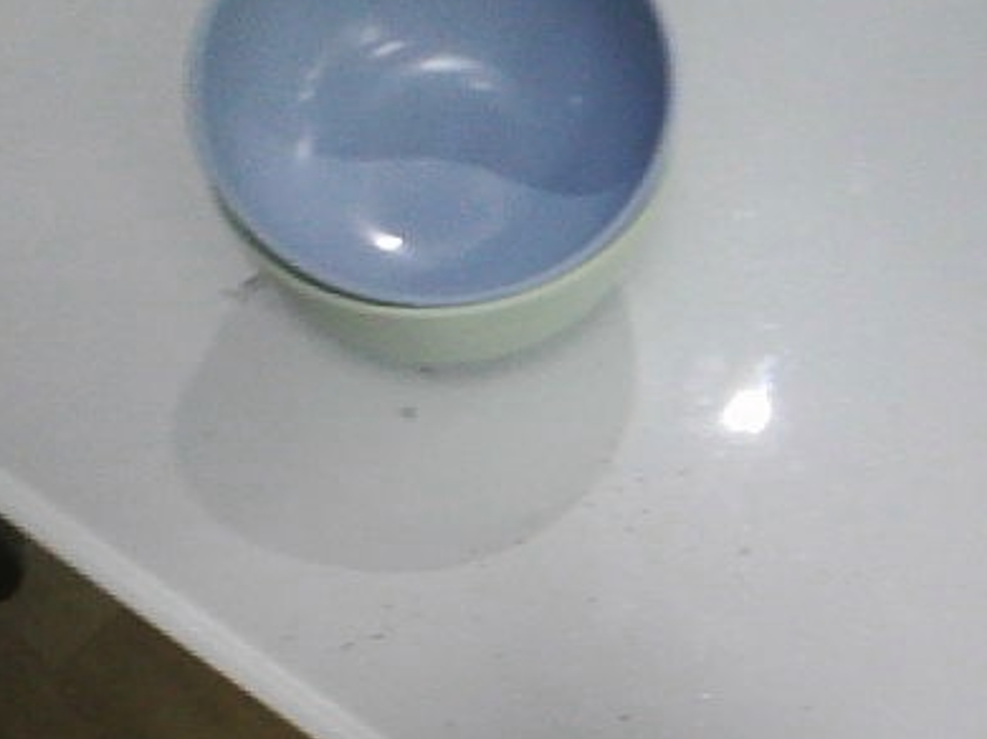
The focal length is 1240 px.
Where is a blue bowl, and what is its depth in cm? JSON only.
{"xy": [428, 115], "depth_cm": 40.5}
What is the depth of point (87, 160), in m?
0.435
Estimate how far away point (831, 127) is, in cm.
44.6
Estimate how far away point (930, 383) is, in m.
0.394
